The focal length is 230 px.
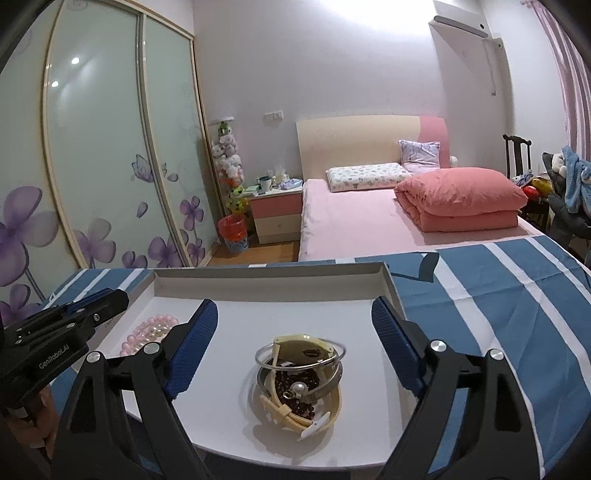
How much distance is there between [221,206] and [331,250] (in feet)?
5.21

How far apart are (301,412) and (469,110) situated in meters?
2.77

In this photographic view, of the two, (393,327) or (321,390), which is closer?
(393,327)

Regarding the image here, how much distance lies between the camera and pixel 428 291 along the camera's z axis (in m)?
0.23

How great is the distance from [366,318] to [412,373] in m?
0.15

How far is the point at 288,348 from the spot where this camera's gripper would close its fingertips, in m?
0.06

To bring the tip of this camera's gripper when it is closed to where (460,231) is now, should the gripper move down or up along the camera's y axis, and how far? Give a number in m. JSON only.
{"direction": "up", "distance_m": 0.076}

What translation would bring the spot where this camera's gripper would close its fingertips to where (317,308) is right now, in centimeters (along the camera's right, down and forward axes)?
(2.3, 3.8, 11.1)

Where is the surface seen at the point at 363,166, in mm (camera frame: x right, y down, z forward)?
(594, -637, 1848)

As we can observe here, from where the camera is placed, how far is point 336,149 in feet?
6.18

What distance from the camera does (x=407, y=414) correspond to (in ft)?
0.37

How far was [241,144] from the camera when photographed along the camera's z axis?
1982 millimetres

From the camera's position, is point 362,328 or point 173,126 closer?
point 362,328

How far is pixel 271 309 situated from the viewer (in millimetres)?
248

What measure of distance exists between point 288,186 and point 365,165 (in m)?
0.72

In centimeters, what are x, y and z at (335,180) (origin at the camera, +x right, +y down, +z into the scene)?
(30.3, -44.3, 163.4)

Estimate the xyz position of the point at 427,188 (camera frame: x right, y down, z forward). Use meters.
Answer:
(0.613, -0.237, 0.907)

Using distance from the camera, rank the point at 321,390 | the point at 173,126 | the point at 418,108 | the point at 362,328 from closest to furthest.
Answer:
the point at 321,390 → the point at 362,328 → the point at 173,126 → the point at 418,108

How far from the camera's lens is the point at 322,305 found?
242mm

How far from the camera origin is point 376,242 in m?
0.95

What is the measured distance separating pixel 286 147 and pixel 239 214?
0.75 metres

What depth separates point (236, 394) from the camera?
15.4 cm

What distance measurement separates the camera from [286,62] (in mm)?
1619

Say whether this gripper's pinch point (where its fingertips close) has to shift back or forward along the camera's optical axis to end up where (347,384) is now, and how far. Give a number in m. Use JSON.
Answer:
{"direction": "forward", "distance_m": 0.024}

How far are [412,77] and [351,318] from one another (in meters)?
2.36

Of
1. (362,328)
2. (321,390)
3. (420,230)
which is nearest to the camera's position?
(321,390)

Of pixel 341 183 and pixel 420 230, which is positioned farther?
pixel 341 183
